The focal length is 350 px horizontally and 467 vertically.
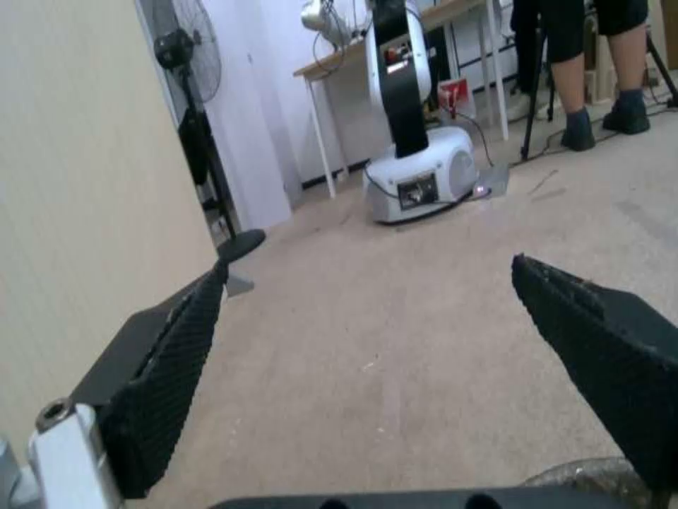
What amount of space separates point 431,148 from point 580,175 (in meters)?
0.603

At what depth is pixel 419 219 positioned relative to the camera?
165.4 cm

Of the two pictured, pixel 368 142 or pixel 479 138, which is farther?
pixel 368 142

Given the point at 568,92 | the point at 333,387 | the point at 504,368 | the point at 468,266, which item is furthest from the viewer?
the point at 568,92

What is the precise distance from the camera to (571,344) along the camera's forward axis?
0.333 feet

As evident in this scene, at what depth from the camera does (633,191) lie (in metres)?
1.158

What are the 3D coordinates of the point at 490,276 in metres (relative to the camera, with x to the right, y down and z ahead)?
(0.480, 0.046, 1.087)

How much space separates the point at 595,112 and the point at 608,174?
880mm

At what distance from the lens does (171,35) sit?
1.965 meters

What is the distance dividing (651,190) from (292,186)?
2437 mm

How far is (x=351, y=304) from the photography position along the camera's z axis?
50.17 inches

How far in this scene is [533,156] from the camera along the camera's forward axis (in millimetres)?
1731

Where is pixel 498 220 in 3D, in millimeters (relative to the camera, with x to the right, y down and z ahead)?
(632, -107, 1355)

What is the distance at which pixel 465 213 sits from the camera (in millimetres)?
1516

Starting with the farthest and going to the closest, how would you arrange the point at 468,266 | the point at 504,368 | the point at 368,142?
the point at 368,142
the point at 468,266
the point at 504,368

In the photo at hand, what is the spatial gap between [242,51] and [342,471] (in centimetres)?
222.4

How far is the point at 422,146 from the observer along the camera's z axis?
5.514 ft

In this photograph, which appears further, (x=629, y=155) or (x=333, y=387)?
(x=629, y=155)

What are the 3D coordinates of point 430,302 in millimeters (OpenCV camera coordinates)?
(293, 108, 1096)

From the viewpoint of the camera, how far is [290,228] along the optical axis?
242.1 cm

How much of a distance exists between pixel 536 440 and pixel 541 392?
0.324ft

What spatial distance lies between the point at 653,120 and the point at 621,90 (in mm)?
182

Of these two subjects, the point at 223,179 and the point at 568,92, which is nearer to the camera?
the point at 568,92
